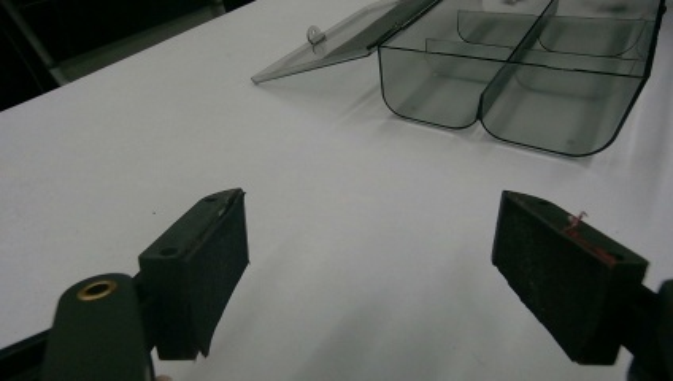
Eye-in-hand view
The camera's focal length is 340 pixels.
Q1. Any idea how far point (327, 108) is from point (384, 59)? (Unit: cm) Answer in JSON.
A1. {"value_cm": 5.6}

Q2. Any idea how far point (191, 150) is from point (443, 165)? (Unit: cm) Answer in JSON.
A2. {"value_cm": 15.6}

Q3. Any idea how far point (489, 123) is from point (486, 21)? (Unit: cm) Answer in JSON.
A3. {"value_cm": 16.9}

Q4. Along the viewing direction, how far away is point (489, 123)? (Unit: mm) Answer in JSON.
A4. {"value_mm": 196}

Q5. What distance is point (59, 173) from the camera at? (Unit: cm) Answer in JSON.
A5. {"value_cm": 22.3}

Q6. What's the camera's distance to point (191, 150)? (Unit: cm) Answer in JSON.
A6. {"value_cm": 22.1}

